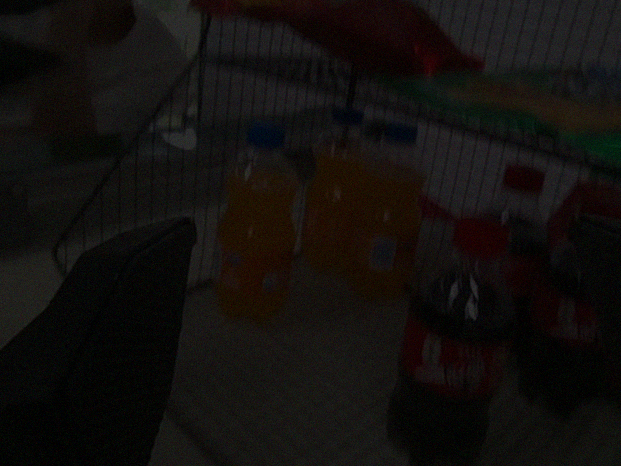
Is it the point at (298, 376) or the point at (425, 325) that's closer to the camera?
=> Going with the point at (425, 325).
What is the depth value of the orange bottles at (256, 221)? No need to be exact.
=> It's about 42 centimetres away.
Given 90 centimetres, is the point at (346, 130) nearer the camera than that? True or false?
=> True.
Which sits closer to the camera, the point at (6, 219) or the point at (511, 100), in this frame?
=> The point at (511, 100), it seems.
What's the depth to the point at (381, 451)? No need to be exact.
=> Its depth is about 32 centimetres.
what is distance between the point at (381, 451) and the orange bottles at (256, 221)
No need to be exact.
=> Around 19 centimetres.
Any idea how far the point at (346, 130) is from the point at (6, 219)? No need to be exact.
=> Approximately 32 centimetres.
